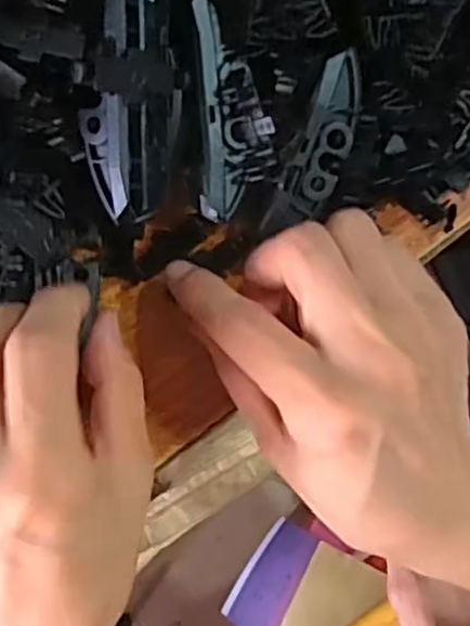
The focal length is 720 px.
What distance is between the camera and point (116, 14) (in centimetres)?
20.0

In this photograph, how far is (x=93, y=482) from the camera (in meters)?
0.21

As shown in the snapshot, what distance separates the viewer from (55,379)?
0.20m

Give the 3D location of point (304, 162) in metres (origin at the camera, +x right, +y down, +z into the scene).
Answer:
(0.024, -0.050, 0.240)

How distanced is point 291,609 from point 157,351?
384 millimetres

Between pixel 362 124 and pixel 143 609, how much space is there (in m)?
0.75

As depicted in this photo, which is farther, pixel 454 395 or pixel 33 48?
pixel 454 395

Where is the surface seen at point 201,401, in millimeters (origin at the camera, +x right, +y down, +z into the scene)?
(-12, 33, 264)

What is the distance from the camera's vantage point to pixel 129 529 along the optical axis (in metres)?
0.23

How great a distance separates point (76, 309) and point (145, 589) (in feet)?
2.31

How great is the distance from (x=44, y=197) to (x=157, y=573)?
2.313ft

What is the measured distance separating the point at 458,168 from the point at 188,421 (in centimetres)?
13.2

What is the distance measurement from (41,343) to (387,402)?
0.323ft

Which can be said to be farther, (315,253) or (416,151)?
(416,151)

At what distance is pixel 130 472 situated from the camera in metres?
0.23

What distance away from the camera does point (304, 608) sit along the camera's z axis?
571 millimetres

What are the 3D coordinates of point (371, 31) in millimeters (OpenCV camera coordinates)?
(45, -92, 234)

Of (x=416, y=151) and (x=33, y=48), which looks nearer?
(x=33, y=48)

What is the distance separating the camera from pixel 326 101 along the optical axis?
235 millimetres

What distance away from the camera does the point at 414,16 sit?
0.770ft

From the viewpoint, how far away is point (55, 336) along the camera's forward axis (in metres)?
0.20
